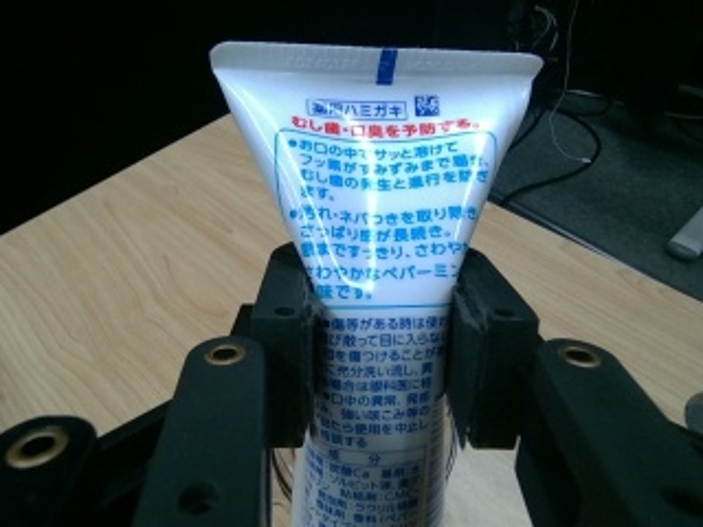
(1) Work out whether point (x=517, y=146) or point (x=552, y=312) is the more distant one.
Solution: That would be point (x=517, y=146).
(2) Report the depth value at point (x=690, y=420).
Solution: Around 30 centimeters.
(3) Could you estimate how far point (x=442, y=205) is from the camera?
Solution: Looks like 9 centimeters.
(4) the depth at point (x=310, y=119)?
Solution: It's roughly 8 centimeters from the lens.
(5) Would you say point (x=374, y=304) sits under 20 centimeters away from the camera?
Solution: Yes.
(6) Work out how far point (x=317, y=253) is from the camera's viewpoint.
Solution: Depth: 9 centimeters.
(7) How much distance lies between point (x=517, y=146) and point (x=552, y=312), point to point?
Solution: Around 134 centimeters, point to point.
